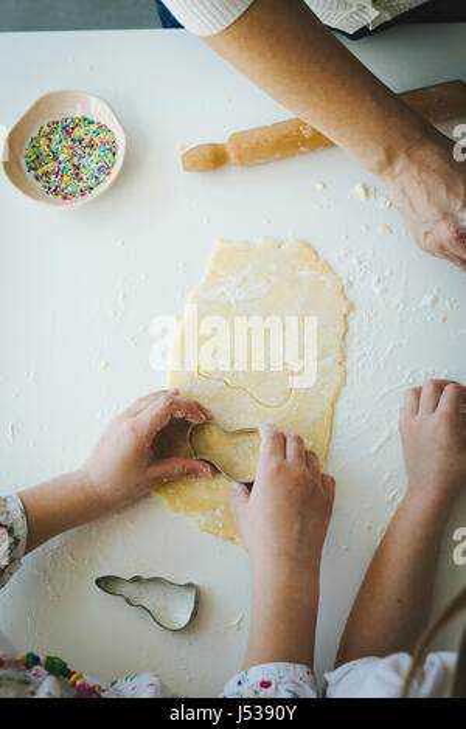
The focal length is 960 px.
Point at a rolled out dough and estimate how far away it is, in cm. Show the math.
Position in the image: (255, 391)
Opposite edges: (202, 528), (299, 242)
Size in pixels = sqrt((299 - 202)^2 + (528 - 242)^2) = 302 px
Actual size: about 25.0 cm
Distance = focal length * actual size / size in pixels = 960 * 25.0 / 302 = 79.5 cm
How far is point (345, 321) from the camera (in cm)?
79.8
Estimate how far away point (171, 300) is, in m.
0.817
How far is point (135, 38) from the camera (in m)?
0.857
